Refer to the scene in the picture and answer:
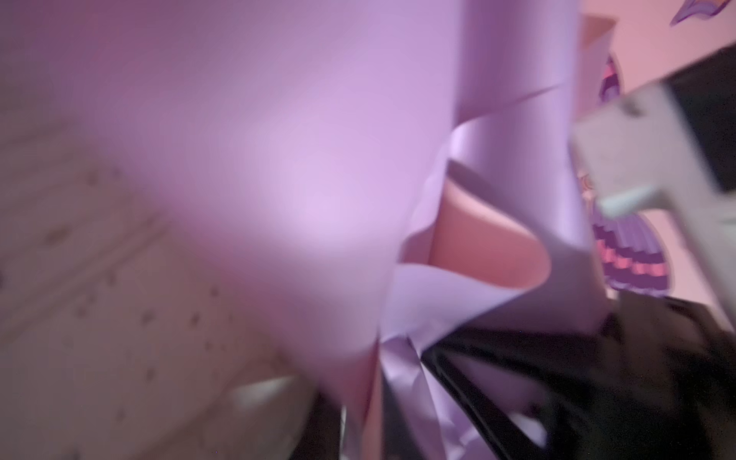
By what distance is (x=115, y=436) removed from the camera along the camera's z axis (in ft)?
0.16

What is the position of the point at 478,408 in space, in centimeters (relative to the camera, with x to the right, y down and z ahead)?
(5.5, 7.5, 11.2)

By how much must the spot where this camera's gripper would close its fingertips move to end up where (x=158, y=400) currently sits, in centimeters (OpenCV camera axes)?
(-4.0, -1.6, -4.0)

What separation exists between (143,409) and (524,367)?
0.366 ft

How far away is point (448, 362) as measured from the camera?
4.84 inches

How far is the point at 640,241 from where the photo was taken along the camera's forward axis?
0.34 metres

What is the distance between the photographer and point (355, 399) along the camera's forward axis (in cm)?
8.6

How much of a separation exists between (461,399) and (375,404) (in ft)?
0.23

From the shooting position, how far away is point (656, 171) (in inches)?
2.31

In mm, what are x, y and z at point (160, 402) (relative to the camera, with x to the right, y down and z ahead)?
(-41, 36, 55)

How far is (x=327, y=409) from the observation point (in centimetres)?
6.8

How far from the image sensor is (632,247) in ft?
1.15

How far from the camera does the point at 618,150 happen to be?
6.5 cm

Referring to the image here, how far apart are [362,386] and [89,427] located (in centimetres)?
6.9

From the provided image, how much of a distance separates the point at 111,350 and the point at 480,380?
0.14 m

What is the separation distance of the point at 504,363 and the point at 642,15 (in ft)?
1.50

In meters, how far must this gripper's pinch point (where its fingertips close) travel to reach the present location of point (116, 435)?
0.06

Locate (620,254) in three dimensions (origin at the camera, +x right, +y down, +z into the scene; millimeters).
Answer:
(375, 40, 361)

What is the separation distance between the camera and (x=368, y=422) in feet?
0.26
